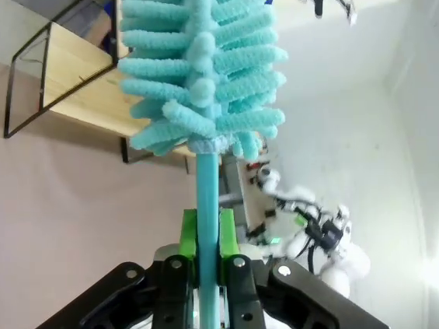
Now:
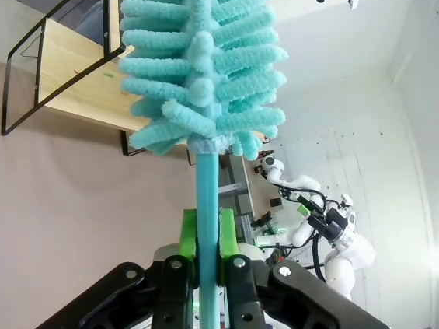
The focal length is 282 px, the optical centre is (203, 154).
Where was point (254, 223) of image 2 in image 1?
[248, 234]
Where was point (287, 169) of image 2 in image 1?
[283, 180]
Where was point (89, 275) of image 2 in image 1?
[87, 281]
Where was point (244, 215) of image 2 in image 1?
[238, 226]
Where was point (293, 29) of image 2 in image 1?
[291, 41]
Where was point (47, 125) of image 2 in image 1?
[49, 130]
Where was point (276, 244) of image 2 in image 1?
[270, 256]
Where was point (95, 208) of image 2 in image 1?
[95, 214]
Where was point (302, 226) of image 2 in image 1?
[296, 238]
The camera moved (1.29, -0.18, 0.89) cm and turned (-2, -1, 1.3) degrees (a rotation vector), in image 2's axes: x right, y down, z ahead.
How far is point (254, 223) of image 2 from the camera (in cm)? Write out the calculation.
Match in image 1: (248, 234)
Lens distortion: small
Corrected for the turn = (248, 234) rotated by (2, 1, -1.3) degrees = (254, 223)
Parallax in x = 254 - 254 = 0 px, too small to triangulate
Depth ≈ 226.5 cm
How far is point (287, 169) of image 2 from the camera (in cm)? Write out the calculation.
Match in image 1: (283, 180)
Lens distortion: small
Corrected for the turn = (283, 180) rotated by (2, 1, -1.3) degrees = (289, 168)
Parallax in x = 289 - 287 = 2 px, too small to triangulate
Depth ≈ 372.0 cm
